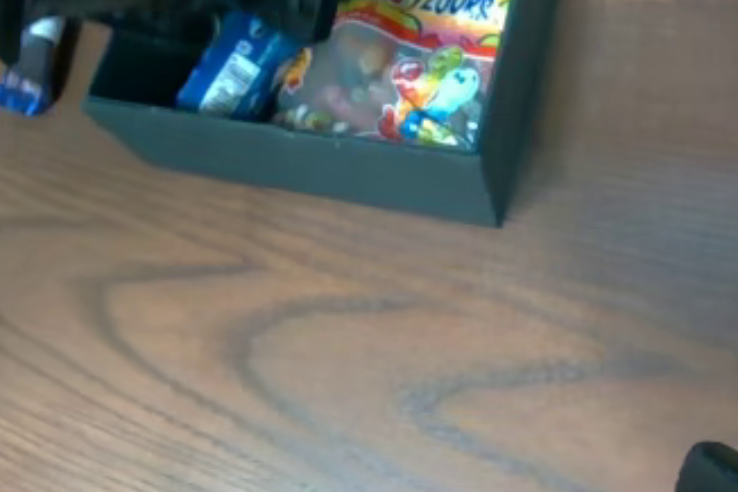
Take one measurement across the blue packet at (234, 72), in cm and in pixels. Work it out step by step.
True size: about 4.2 cm
Edges: (204, 55), (272, 95)
Size in the image = sqrt((272 - 204)^2 + (95 - 55)^2) = 79 px
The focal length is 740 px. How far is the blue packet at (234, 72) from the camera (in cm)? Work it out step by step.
Distance = focal length * true size / size in the image = 740 * 4.2 / 79 = 39.3 cm
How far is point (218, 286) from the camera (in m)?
0.389
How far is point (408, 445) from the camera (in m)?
0.329
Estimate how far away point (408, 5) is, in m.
0.393
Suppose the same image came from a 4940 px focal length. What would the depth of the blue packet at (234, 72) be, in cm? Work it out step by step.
Distance = focal length * true size / size in the image = 4940 * 4.2 / 79 = 262.6 cm
